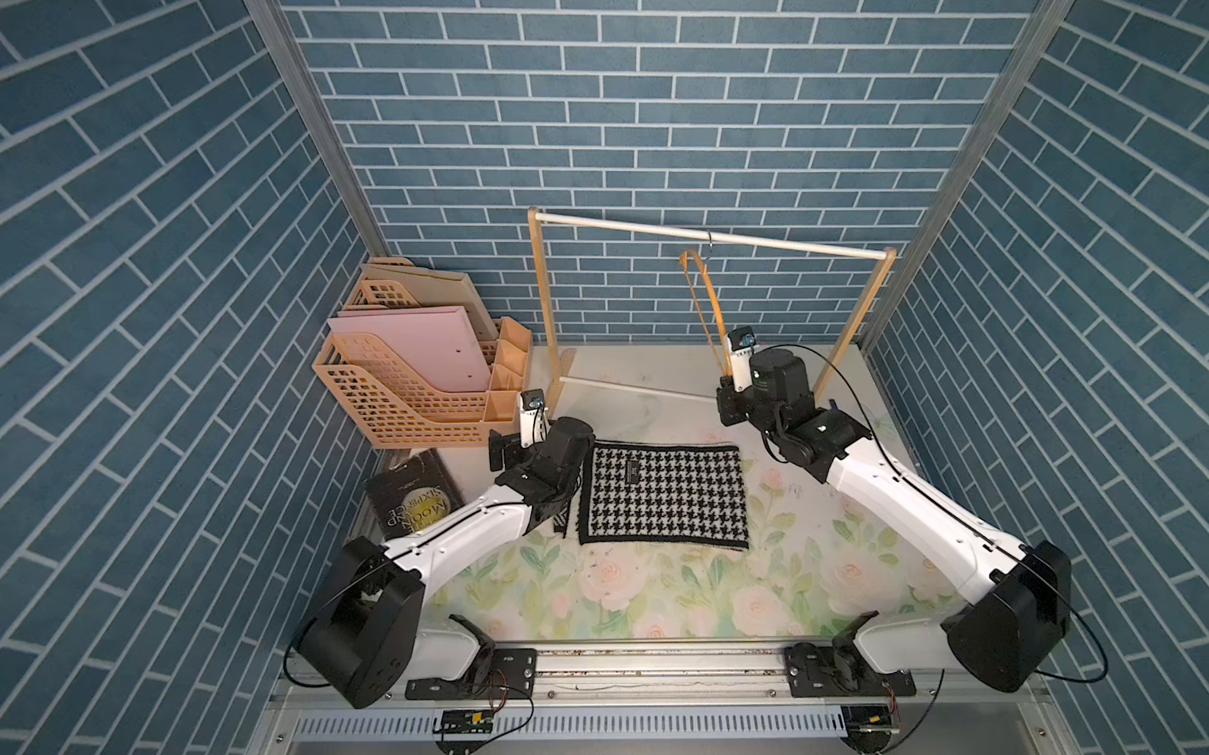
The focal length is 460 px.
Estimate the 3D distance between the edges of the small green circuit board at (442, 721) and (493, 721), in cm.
8.2
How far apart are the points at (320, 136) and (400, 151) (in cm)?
13.0
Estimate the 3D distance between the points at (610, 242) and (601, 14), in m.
0.408
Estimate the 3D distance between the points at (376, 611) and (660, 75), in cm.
86.4
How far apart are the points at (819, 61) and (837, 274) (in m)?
0.463
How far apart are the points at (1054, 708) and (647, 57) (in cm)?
123.1
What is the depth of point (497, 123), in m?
0.845
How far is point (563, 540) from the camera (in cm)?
89.5
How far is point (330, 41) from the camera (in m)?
0.751
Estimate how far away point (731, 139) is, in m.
0.867
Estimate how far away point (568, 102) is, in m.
0.818
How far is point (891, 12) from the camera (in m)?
0.723
